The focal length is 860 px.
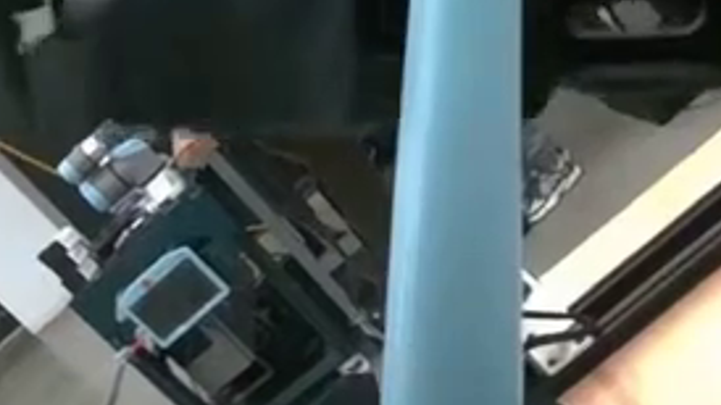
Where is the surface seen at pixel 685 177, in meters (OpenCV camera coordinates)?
(0.318, -0.024, 0.847)

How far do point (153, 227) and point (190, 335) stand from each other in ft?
1.333

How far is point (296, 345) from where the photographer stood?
300.8 cm

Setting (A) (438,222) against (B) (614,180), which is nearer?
(A) (438,222)

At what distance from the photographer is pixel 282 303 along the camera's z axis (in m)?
3.008

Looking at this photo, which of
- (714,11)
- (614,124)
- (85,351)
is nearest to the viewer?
(714,11)

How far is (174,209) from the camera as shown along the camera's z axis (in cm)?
270.3

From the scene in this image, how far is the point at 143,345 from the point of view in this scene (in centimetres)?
276.8

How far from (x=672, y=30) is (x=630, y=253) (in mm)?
690

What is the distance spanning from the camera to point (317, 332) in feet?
9.746

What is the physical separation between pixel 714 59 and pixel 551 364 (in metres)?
0.619

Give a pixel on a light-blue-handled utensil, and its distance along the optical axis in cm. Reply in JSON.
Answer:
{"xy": [448, 232], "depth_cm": 7.8}

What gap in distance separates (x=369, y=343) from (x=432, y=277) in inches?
115.20

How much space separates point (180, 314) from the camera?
8.947 feet

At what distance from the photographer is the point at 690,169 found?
85.4 centimetres

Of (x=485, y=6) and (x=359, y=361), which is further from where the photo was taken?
(x=359, y=361)

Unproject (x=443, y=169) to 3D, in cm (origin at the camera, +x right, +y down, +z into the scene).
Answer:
(0.7, -0.3, 7.8)

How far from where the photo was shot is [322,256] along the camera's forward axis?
114.49 inches
